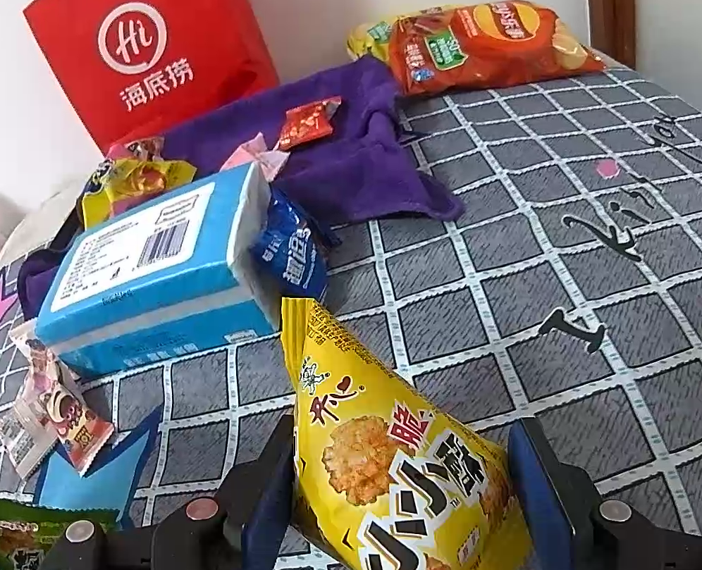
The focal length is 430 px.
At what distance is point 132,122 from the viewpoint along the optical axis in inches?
17.58

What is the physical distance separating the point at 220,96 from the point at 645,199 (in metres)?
0.424

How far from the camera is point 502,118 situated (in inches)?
12.23

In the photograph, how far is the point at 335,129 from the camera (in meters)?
0.362

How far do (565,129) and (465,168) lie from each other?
9.1 cm

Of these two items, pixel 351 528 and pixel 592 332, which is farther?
pixel 592 332

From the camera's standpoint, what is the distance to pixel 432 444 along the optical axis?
0.286 ft

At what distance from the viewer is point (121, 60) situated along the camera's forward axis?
387mm

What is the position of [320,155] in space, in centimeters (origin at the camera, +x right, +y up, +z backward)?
(-2.6, 10.4, -33.7)

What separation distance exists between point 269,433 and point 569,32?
42.1 cm

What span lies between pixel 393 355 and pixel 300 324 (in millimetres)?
91

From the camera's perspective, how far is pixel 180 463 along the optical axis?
0.186 meters

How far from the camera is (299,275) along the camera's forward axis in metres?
0.209

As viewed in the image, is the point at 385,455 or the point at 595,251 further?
the point at 595,251

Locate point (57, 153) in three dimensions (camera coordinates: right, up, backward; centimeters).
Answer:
(-47.5, 21.5, -55.4)

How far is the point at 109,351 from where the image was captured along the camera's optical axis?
22.9 centimetres

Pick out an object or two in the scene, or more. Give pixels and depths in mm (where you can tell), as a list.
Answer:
- yellow triangular snack bag (401, 470): 80 mm
- purple cloth (345, 153)
- red paper bag (154, 26): 366 mm

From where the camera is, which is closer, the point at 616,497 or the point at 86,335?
the point at 616,497
